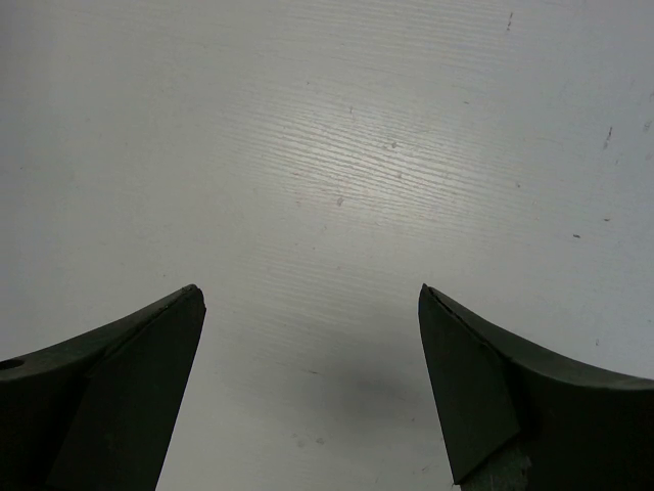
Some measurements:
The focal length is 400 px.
Can you see whether the spot at [26, 298] or the spot at [555, 349] is farther from the camera?
the spot at [26, 298]

What is the distance between the camera and the spot at [245, 325]?
0.309 meters

Please tell me the depth of the spot at [395, 452] as seen from the camera.
0.294 meters

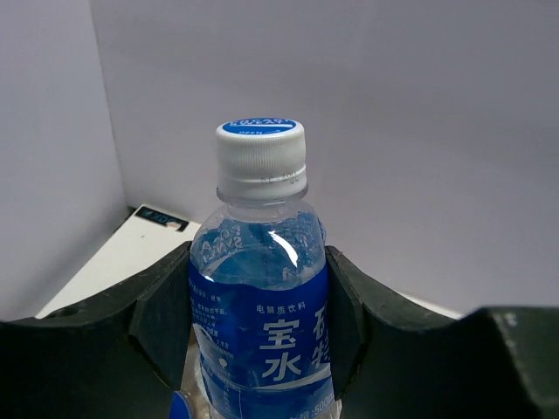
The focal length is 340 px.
Can you see whether the spot at [218, 330] or the spot at [113, 130] is farther from the camera?
the spot at [113, 130]

What is the distance between the camera and the spot at [130, 230]?
0.668 meters

Please tell me the depth of the spot at [381, 327] as seen from the camera.
0.068 meters

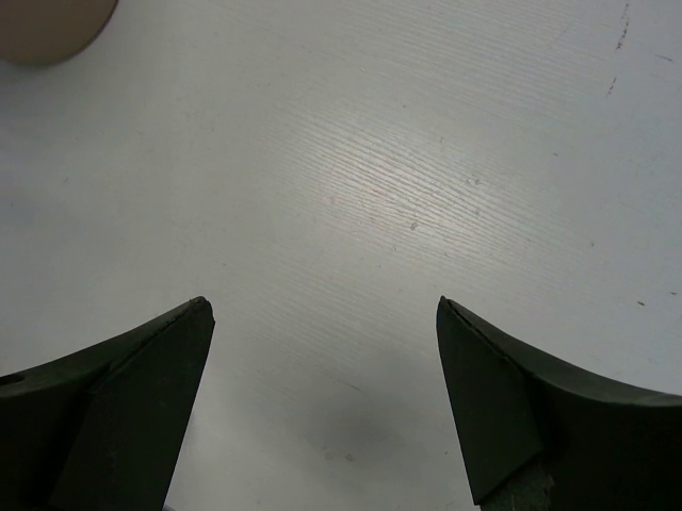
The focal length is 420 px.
Can you see whether the spot at [661, 376] or the spot at [87, 317] is farther from the camera?
the spot at [87, 317]

What is the distance between the camera and the spot at [197, 344]?
0.135 meters

Please tell me the depth of the spot at [375, 376] as seen from the camera.
0.312 meters

